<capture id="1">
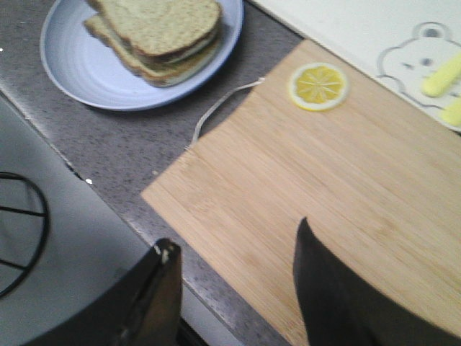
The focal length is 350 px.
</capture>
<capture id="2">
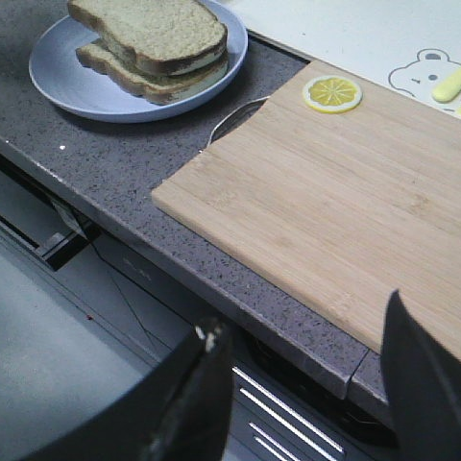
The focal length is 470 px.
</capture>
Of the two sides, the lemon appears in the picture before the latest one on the right.
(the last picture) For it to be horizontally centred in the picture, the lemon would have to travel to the left.
